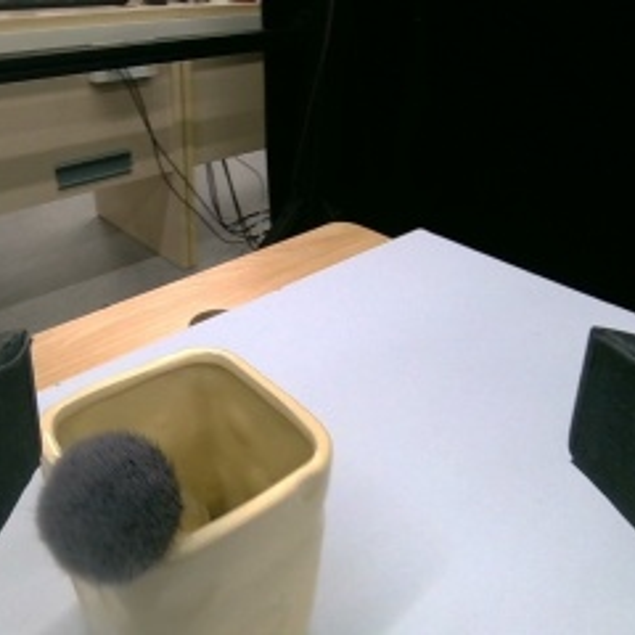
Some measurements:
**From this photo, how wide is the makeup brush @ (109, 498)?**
3.1 cm

